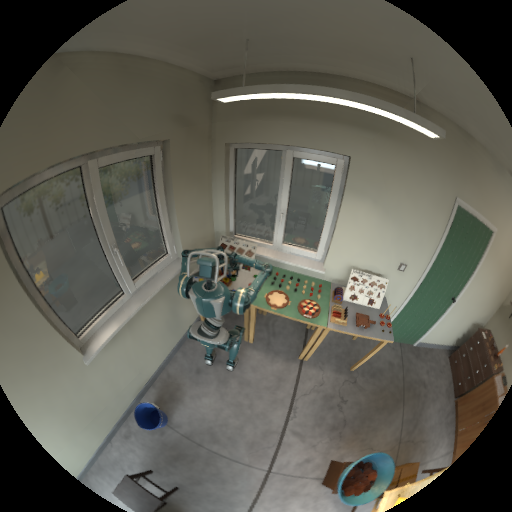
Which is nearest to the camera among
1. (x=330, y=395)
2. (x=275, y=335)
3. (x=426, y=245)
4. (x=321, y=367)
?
(x=426, y=245)

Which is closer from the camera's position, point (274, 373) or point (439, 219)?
point (439, 219)

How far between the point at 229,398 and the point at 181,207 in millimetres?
1869

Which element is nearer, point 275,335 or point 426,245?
point 426,245

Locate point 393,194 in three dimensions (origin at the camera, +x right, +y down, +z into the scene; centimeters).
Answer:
(110.6, -49.5, 101.6)

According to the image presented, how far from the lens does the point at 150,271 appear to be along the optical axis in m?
1.235

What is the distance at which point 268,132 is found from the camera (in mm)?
1161

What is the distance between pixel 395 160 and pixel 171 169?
5.651 ft

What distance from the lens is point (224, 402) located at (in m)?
1.257

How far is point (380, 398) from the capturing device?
1.127 meters

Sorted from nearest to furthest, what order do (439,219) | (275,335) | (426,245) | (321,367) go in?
(439,219) → (426,245) → (321,367) → (275,335)

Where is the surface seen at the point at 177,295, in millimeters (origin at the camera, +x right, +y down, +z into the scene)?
(-775, 390, 1554)

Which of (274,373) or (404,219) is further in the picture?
(274,373)

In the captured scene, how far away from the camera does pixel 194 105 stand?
3.191 ft

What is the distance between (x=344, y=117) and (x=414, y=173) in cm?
70.6

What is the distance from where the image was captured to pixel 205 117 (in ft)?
3.769

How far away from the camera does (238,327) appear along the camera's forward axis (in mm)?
1568

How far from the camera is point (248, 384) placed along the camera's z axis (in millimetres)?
1447

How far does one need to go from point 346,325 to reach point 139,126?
81.30 inches

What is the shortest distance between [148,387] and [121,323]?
39.23 inches

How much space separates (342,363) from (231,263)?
176.0 cm

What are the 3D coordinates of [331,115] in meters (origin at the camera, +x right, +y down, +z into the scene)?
(0.568, -1.057, 0.906)

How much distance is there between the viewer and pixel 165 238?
134.6 cm
